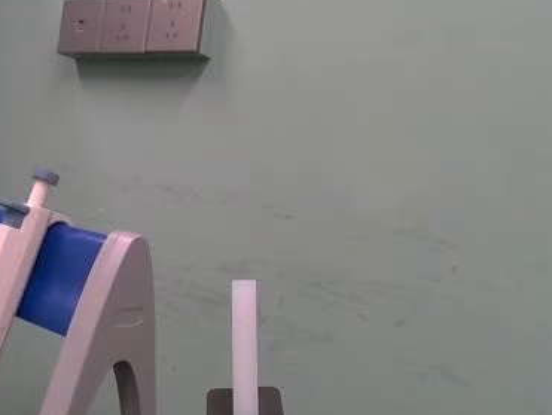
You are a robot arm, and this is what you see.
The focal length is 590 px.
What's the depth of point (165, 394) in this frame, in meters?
0.780 m
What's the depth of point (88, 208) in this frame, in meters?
0.858 m
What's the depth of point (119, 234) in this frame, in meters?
0.356 m
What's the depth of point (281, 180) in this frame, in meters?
0.731 m
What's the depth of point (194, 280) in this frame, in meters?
0.775 m
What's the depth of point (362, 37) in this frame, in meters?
0.700 m
